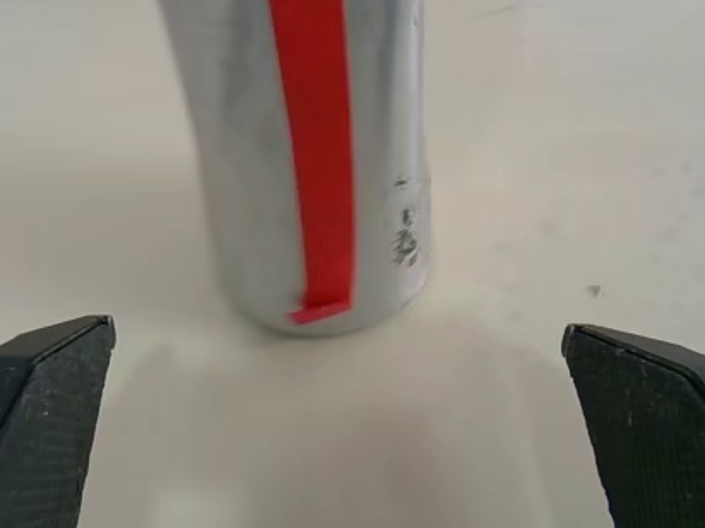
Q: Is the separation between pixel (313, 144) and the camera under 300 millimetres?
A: Yes.
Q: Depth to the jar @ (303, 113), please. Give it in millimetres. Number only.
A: 106
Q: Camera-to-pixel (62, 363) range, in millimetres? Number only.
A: 78
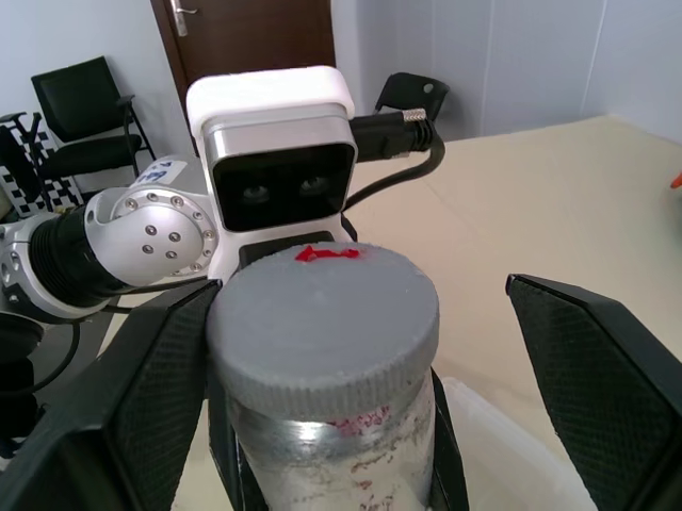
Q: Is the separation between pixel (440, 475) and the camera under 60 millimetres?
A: No.
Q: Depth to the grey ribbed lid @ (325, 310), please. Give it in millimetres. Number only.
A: 78
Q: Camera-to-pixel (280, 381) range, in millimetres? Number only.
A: 67
